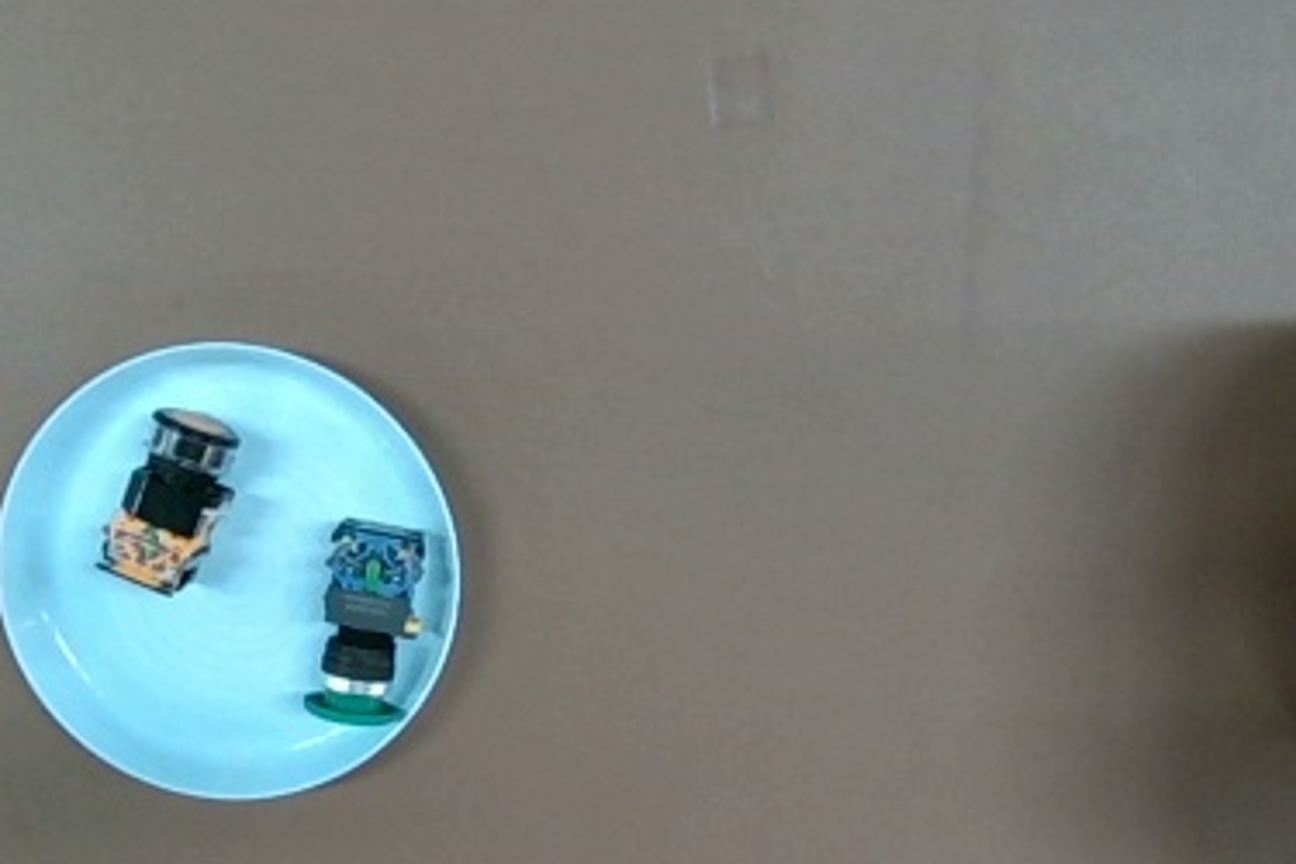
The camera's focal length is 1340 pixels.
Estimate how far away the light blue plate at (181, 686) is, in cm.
54.4
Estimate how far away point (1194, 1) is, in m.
0.52
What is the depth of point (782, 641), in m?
0.56
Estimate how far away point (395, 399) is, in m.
0.54
